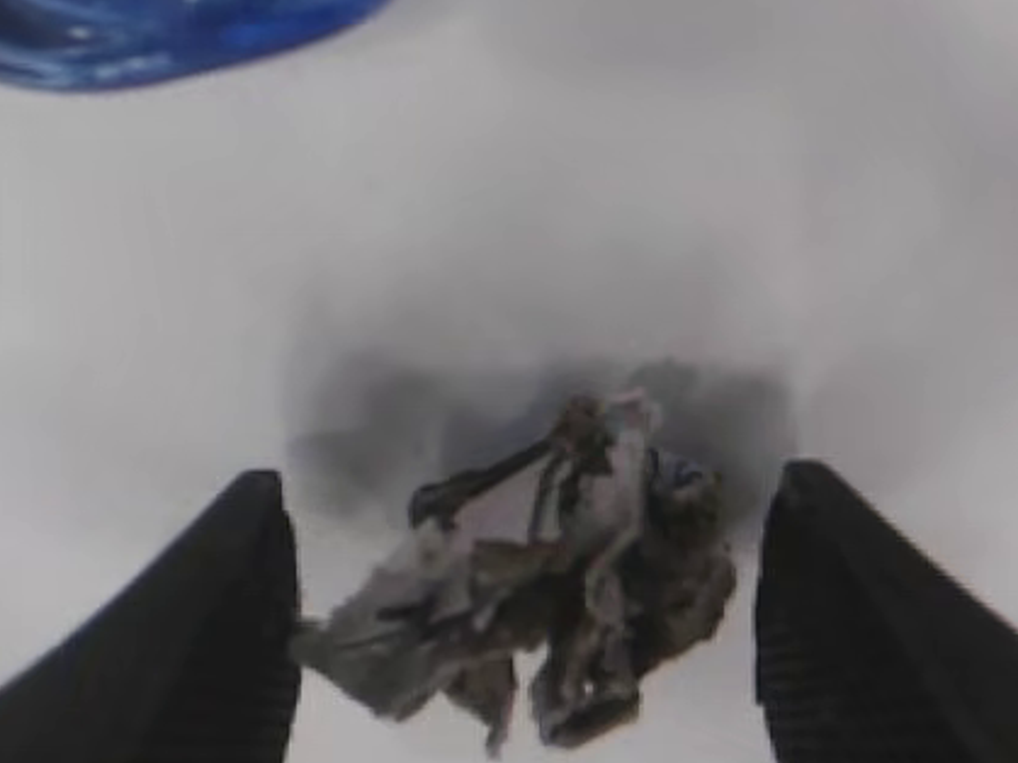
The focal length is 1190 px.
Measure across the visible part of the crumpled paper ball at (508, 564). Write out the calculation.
Real size ~ 3.0 cm
Endpoints: (426, 485), (640, 693)
Size in pixels = sqrt((640 - 426)**2 + (693 - 485)**2) = 298 px
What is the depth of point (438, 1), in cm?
10.2
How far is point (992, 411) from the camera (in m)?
0.12
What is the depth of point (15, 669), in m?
0.14
